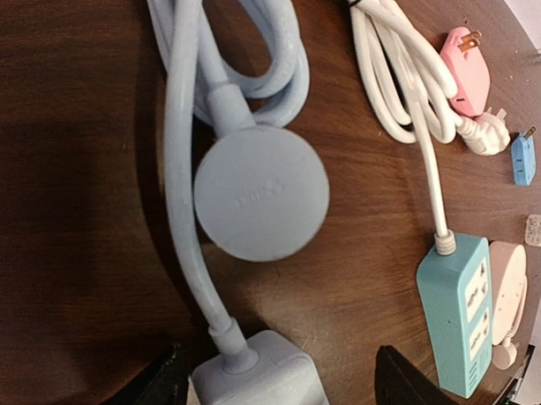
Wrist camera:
Question: Estimate the camera's range to the point at column 42, row 139.
A) 3.7 centimeters
B) 7.6 centimeters
C) 15.6 centimeters
D) 32.2 centimeters
Answer: B

Question: does the point at column 487, row 164 exceed 30 centimeters in distance from the camera
A) Yes
B) No
Answer: B

Question: How much further away from here is the point at column 409, row 204 than the point at column 446, row 69?
A) 0.7 centimeters
B) 1.3 centimeters
C) 2.7 centimeters
D) 5.2 centimeters
Answer: D

Question: How far from the camera would you say the point at column 506, row 239 is?
A) 16.3 centimeters
B) 25.5 centimeters
C) 10.4 centimeters
D) 40.1 centimeters
Answer: B

Question: depth check: the point at column 169, row 349 vs the point at column 468, row 364, which is farther
A) the point at column 468, row 364
B) the point at column 169, row 349
Answer: A

